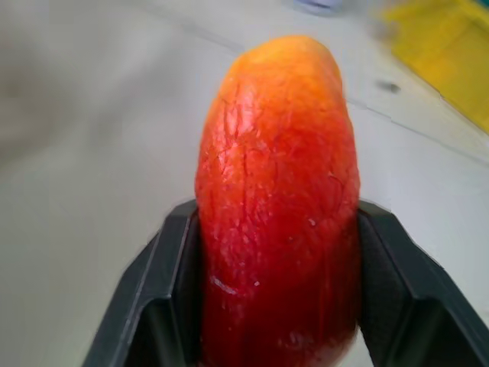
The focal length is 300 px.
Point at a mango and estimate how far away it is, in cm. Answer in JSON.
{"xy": [278, 199], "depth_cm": 6.4}
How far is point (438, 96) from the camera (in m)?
0.330
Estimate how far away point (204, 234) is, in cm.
6.9
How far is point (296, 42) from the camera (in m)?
0.087
